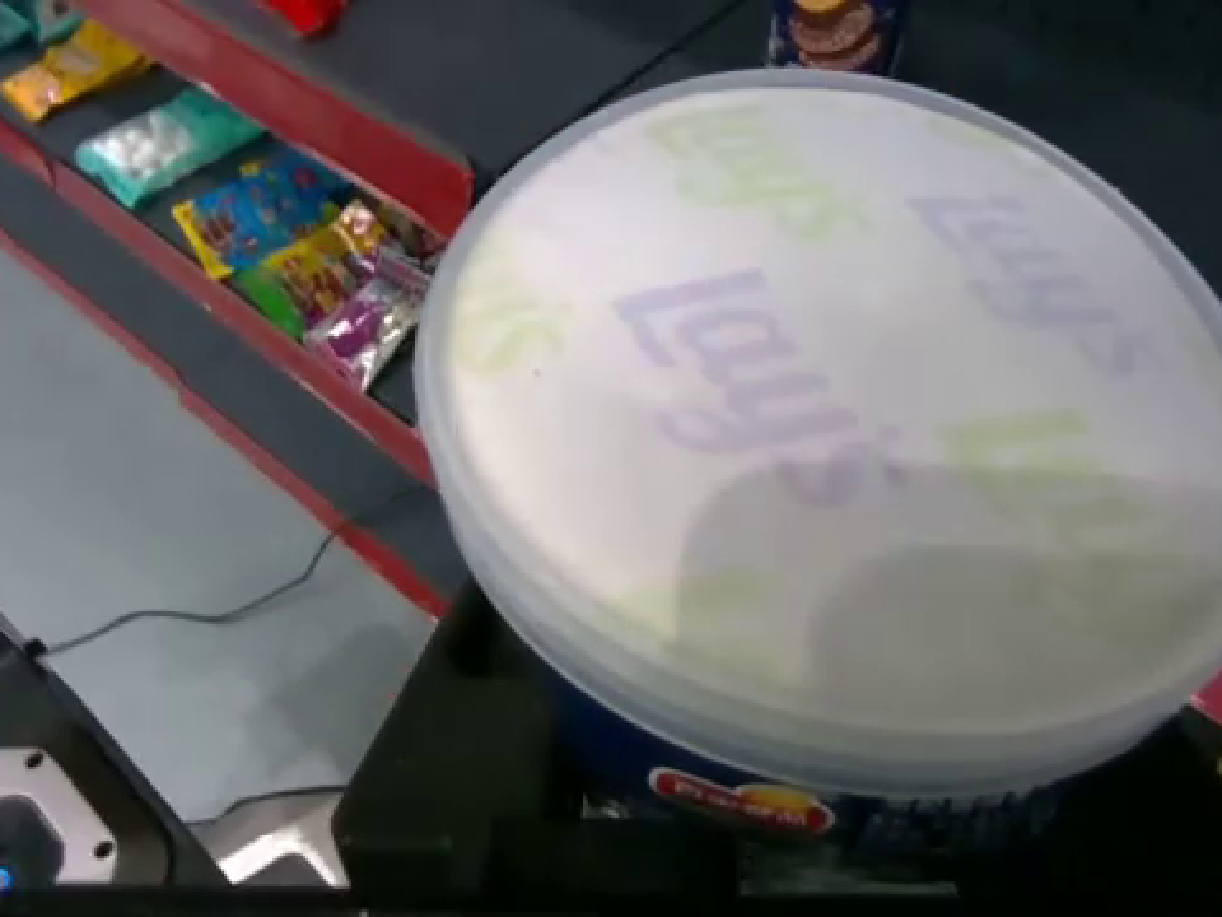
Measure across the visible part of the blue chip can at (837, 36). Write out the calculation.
Physical size ~ 6.1 cm
Edges: (770, 36), (899, 36)
Size in the image = 899 - 770 = 129 px
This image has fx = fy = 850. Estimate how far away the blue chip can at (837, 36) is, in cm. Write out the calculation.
Depth = focal length * physical size / size in the image = 850 * 6.1 / 129 = 40.2 cm
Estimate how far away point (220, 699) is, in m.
1.231
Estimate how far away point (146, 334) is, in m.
1.390
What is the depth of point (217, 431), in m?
1.337
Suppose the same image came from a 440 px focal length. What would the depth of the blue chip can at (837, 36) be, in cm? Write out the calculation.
Depth = focal length * physical size / size in the image = 440 * 6.1 / 129 = 20.8 cm
